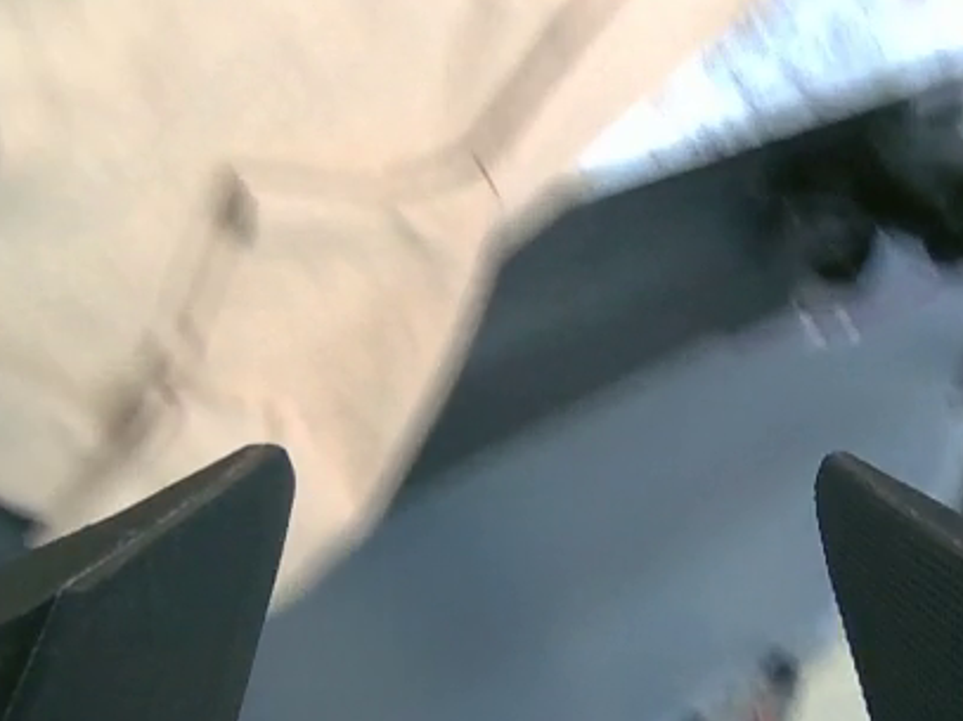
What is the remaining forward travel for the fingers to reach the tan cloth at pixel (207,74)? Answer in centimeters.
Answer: 16.4 centimeters
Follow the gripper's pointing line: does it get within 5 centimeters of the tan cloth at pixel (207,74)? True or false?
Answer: False
